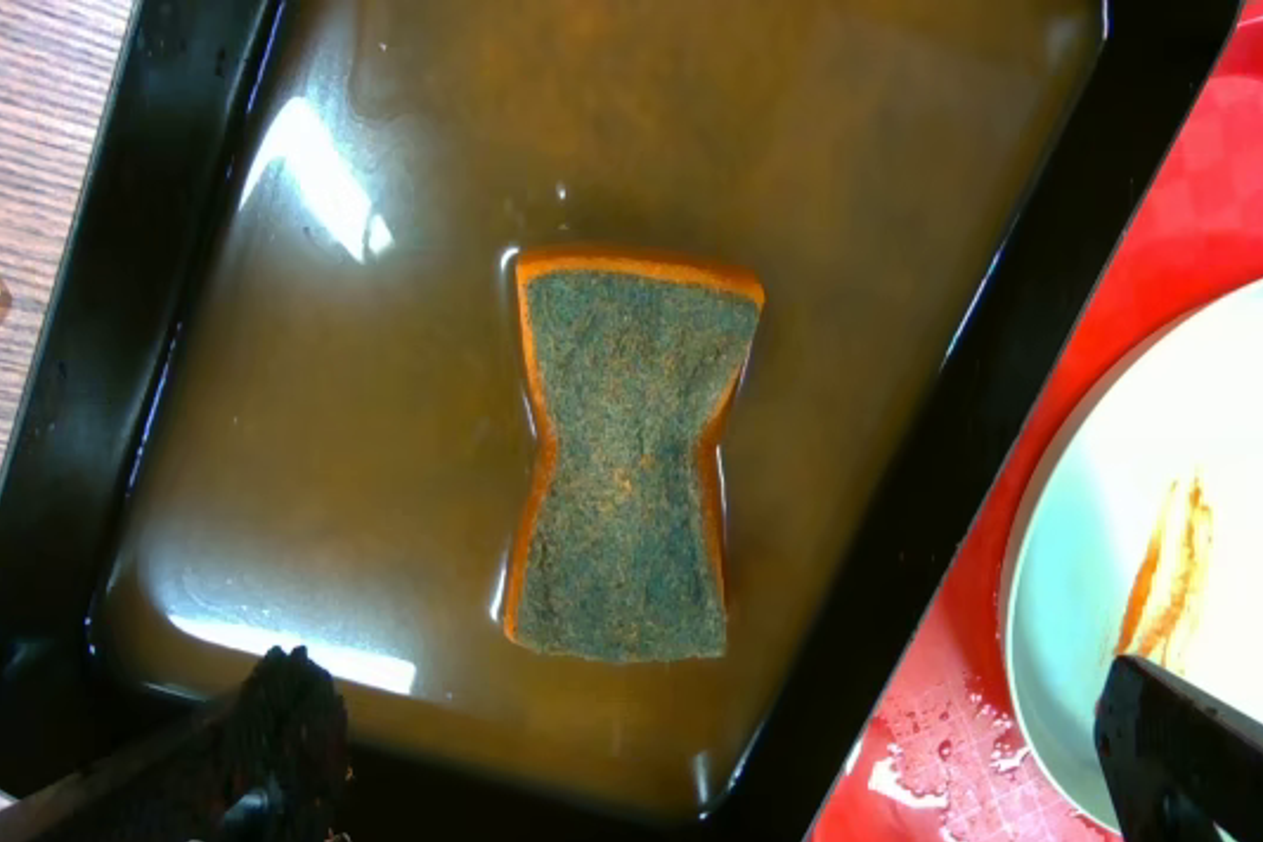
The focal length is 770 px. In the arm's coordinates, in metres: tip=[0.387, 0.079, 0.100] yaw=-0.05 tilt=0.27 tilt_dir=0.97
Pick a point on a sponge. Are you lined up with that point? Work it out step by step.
Sponge: pixel (627, 462)
Spot straight below the gripper: (664, 496)
Offset right in the image ≈ -0.007 m
Offset up in the image ≈ 0.009 m
Image right, in the arm's axes = (cos(yaw), sin(yaw)) = (cos(-0.05), sin(-0.05)) = (0.999, -0.050)
Image up, in the arm's axes = (-sin(yaw), cos(yaw)) = (0.050, 0.999)
Move = offset right × image right + offset up × image up = -0.007 × (0.999, -0.050) + 0.009 × (0.050, 0.999) = (-0.007, 0.009) m
New position = tip + move = (0.387, 0.079) + (-0.007, 0.009) = (0.380, 0.088) m
Distance to move = √((-0.007)² + 0.009²) = 0.011 m
Lined up (within 0.02 m)? 0.011 < 0.02, so yes
